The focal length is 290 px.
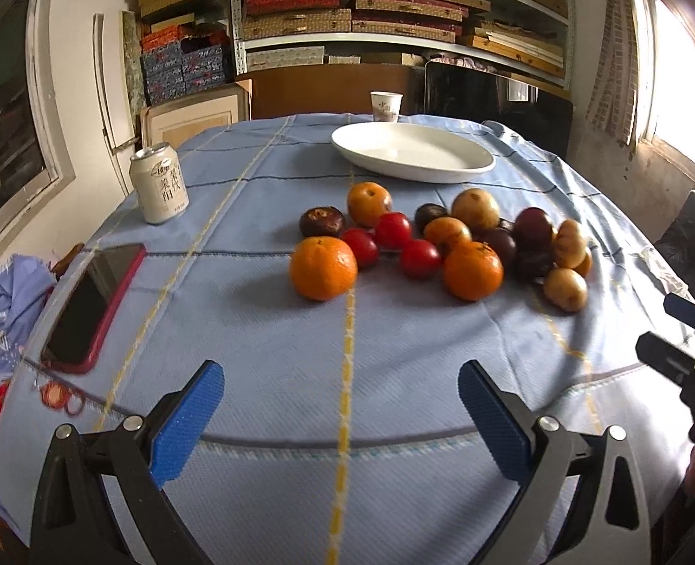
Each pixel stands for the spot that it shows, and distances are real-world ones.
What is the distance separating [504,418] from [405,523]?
69mm

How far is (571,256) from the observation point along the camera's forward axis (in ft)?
0.617

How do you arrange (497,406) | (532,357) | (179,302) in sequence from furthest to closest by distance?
(179,302)
(532,357)
(497,406)

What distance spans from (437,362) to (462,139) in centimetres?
44.4

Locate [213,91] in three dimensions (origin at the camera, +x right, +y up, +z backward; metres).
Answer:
(-0.664, 0.964, -1.083)

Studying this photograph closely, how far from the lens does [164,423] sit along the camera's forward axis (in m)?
0.062

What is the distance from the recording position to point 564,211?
1.084ft

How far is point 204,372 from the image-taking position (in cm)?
9.3

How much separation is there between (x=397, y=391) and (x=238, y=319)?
0.381 ft

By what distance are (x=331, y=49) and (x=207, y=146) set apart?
3.660ft

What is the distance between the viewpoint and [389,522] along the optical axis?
9.0 centimetres

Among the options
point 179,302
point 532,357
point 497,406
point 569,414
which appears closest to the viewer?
point 497,406

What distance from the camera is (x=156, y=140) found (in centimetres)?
113.2

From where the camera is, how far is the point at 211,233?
0.889 feet

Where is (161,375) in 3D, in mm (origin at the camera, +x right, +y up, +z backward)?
(-121, -61, -151)

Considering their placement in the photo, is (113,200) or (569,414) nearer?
(569,414)

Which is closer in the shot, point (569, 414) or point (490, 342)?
point (569, 414)

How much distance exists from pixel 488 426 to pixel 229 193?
1.190ft

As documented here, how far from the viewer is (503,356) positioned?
159mm

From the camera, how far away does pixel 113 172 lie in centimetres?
101.3

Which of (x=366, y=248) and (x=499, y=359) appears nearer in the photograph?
(x=499, y=359)

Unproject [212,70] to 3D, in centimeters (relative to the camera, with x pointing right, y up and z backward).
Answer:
(-70.5, 113.0, -108.0)

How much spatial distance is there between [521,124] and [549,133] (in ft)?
0.714
